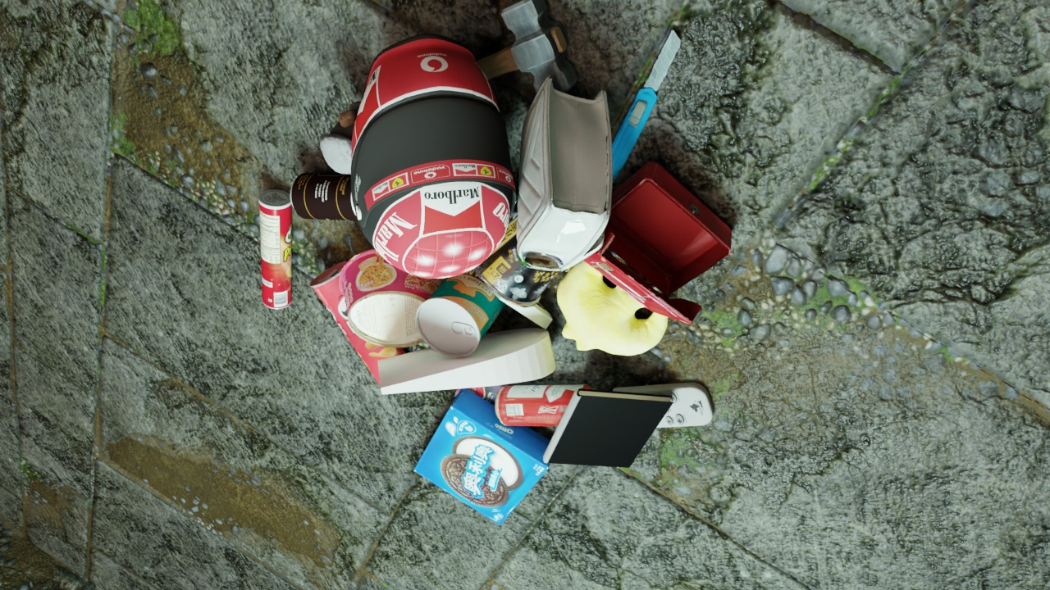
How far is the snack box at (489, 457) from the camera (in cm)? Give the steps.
Edges: (438, 426), (533, 486)
True size across the line of sight ≈ 20.2 cm
Size in the image = √((533 − 438)² + (486 − 426)²) = 112 px
Focal length ≈ 750 px
Depth = focal length × true size ÷ size in the image = 750 × 20.2 ÷ 112 = 135.3 cm
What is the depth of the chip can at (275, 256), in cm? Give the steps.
Edges: (275, 189), (275, 308)
True size across the line of sight ≈ 20.2 cm
Size in the image = 308 − 189 = 119 px
Depth = focal length × true size ÷ size in the image = 750 × 20.2 ÷ 119 = 127.3 cm
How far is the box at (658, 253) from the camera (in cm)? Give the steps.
Edges: (614, 190), (714, 264)
True size across the line of sight ≈ 15.9 cm
Size in the image = √((714 − 614)² + (264 − 190)²) = 124 px
Depth = focal length × true size ÷ size in the image = 750 × 15.9 ÷ 124 = 96.2 cm
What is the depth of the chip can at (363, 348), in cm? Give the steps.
Edges: (312, 280), (380, 381)
True size across the line of sight ≈ 20.7 cm
Size in the image = √((380 − 312)² + (381 − 280)²) = 122 px
Depth = focal length × true size ÷ size in the image = 750 × 20.7 ÷ 122 = 127.3 cm
